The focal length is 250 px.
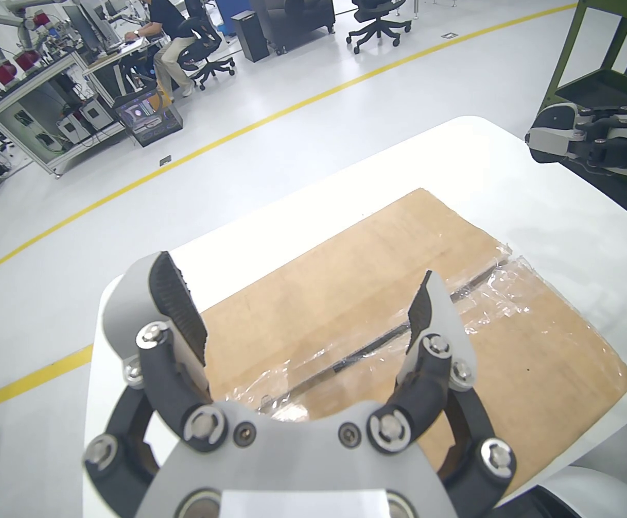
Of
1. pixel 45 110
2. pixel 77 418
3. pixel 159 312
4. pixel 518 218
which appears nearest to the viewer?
pixel 159 312

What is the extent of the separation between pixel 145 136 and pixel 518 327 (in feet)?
10.211

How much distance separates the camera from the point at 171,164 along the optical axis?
6.681 feet

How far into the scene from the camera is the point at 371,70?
7.029 ft

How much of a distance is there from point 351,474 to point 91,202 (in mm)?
2863

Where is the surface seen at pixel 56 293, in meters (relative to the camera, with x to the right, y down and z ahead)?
(-1.737, 0.230, 1.476)

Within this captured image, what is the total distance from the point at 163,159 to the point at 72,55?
4.409 feet

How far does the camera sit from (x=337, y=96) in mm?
2015

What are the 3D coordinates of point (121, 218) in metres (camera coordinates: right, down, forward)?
(-1.480, -0.311, 1.767)

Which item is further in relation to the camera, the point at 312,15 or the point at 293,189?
the point at 312,15

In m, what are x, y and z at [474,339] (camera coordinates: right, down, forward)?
(0.143, 0.072, 0.219)

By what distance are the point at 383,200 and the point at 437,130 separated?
249 mm

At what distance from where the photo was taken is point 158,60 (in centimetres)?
247.1

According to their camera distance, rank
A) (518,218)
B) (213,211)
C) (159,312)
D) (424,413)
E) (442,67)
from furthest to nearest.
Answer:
(442,67) > (213,211) > (518,218) > (159,312) > (424,413)

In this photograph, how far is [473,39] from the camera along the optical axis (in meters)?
2.069

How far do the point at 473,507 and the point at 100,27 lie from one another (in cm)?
380.5

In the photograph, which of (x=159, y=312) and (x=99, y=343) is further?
(x=99, y=343)

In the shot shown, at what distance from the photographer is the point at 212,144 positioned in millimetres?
2057

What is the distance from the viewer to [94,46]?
1.969 metres

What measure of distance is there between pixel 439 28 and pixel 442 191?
3058mm

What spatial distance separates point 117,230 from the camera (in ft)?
5.578

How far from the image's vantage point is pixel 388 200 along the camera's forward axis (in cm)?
51.0

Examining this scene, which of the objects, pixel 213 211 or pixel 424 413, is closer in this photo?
pixel 424 413
